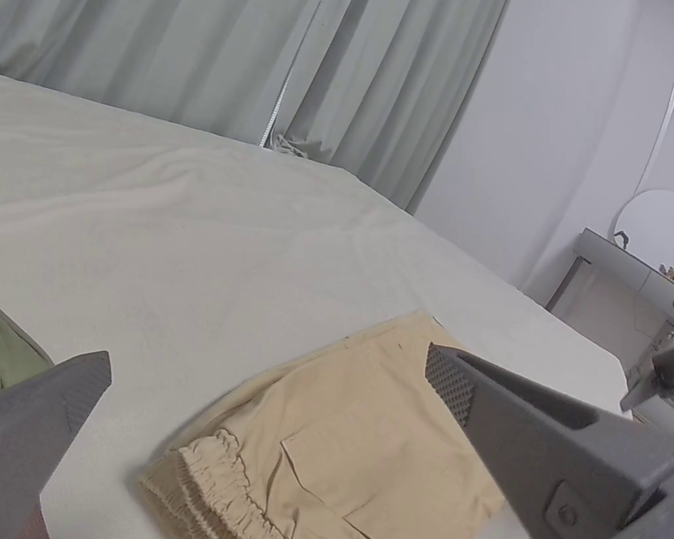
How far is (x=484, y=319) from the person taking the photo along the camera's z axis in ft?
2.430

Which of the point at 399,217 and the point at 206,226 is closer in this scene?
the point at 206,226

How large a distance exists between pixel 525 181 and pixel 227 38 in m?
1.859

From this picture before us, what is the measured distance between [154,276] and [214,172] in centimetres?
46.6

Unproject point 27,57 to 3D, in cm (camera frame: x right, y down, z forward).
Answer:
(-83.2, -54.2, 54.8)

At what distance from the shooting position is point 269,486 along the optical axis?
19.8cm

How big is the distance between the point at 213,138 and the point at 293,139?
1.538ft

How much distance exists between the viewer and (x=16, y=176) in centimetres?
30.6

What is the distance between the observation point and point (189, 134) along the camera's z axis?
0.924 metres

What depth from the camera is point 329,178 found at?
4.320 feet

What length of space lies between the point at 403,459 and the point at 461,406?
241 millimetres

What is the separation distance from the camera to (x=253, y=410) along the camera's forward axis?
0.677 feet

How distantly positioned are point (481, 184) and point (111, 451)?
2.260 meters

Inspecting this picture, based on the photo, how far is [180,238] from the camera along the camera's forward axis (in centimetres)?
42.6

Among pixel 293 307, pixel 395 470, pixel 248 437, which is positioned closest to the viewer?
pixel 248 437

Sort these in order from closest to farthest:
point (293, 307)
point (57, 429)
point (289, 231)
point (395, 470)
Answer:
point (57, 429), point (395, 470), point (293, 307), point (289, 231)

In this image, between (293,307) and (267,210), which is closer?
(293,307)

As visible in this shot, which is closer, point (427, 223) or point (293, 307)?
point (293, 307)

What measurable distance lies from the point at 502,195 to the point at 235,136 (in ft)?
5.415

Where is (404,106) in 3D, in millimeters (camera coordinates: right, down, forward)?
(393, -855, 1700)

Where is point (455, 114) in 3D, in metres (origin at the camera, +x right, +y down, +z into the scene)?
(0.810, -0.966, 2.050)

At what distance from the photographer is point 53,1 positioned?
498mm

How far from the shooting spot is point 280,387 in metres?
0.241
